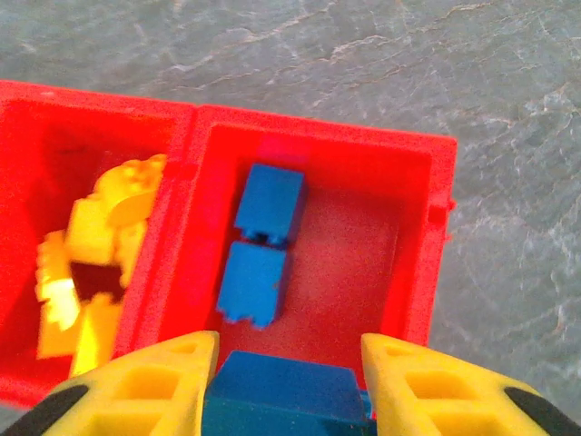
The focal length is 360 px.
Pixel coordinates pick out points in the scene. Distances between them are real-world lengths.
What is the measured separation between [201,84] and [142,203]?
0.112 m

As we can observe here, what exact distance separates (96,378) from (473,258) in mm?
205

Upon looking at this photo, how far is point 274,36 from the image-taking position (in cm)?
26.4

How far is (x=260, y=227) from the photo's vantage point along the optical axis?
0.200 m

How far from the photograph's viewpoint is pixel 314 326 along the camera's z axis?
21.6 cm

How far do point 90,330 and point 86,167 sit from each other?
0.384 ft

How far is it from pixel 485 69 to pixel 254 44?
0.535 feet

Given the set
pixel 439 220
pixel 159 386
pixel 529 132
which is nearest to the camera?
pixel 159 386

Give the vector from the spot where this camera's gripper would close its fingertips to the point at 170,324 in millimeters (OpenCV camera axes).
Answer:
(-57, 15, 67)

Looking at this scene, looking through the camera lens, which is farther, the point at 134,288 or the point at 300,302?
the point at 300,302

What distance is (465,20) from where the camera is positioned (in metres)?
0.243

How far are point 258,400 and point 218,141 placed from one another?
13.0cm

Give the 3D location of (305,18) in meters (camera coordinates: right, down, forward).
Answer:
(0.008, -0.146, 0.263)

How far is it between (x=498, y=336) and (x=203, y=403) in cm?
19.3

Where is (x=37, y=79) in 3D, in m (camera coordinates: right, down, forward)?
(-0.213, -0.112, 0.292)

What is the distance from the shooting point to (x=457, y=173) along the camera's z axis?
22.3cm

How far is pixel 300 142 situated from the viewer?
6.59 inches

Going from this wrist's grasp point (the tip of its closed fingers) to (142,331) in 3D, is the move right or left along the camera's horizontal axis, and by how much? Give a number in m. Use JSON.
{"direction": "left", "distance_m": 0.066}

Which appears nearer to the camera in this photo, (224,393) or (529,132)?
(224,393)

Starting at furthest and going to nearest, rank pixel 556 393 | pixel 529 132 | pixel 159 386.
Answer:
1. pixel 529 132
2. pixel 556 393
3. pixel 159 386

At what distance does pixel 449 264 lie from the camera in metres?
0.213

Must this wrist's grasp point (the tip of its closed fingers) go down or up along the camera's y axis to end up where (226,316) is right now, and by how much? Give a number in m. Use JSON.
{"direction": "down", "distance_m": 0.021}

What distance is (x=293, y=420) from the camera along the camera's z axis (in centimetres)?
7.1

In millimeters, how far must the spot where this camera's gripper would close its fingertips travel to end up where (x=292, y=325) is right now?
129

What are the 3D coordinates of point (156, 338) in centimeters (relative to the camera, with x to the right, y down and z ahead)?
(-5.9, 5.3, 15.1)

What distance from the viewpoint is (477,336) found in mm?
203

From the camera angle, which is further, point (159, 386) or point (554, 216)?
point (554, 216)
